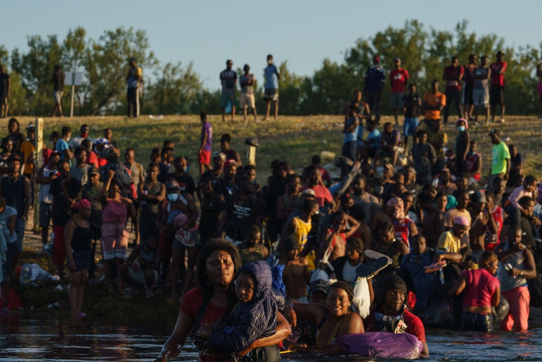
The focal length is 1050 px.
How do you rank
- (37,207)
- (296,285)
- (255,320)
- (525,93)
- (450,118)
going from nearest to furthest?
(255,320), (296,285), (37,207), (450,118), (525,93)

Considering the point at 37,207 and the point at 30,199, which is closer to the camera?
the point at 30,199

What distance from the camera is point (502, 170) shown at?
21.4 metres

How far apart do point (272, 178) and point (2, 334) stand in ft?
19.7

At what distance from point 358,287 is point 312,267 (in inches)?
113

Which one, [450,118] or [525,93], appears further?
[525,93]

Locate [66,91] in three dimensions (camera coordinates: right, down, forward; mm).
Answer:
(-13998, -6093, 71978)

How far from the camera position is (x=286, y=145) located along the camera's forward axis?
31641 mm

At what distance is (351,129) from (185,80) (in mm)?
54818

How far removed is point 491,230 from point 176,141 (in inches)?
754

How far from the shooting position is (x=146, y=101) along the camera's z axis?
7527 cm

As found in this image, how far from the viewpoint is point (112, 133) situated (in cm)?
3647

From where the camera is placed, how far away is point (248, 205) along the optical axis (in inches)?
645

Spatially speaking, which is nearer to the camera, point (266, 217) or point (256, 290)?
point (256, 290)

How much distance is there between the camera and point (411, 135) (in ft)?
84.6

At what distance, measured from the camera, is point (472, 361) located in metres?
11.5

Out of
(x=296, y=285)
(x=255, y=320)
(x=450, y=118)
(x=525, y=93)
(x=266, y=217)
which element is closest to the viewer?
(x=255, y=320)

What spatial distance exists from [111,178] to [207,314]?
33.4 ft

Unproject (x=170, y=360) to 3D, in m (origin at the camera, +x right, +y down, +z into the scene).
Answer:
(-0.98, 1.75, 10.30)

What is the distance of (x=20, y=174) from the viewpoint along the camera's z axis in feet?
57.8

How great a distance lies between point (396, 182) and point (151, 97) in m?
59.5

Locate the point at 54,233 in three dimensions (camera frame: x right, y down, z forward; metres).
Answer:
(-3.67, 0.89, 17.88)

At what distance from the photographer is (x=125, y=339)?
42.3ft
